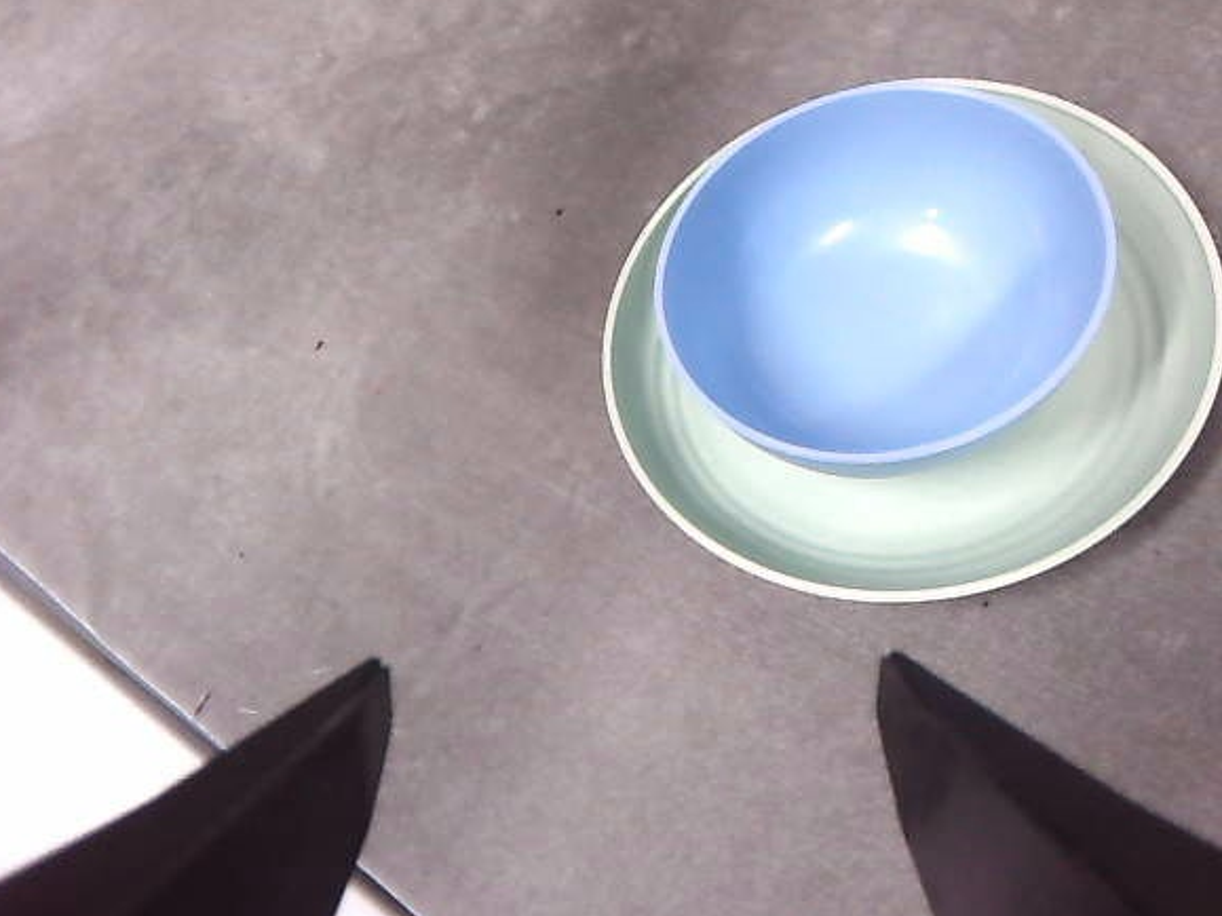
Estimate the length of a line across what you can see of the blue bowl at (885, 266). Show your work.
Physical size ≈ 13.8 cm
Opposite edges: (667, 346), (1107, 199)
Size in pixels = √((1107 − 667)² + (346 − 199)²) = 464 px
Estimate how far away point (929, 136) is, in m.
0.328
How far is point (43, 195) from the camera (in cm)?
53.3
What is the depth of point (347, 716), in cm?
10.5
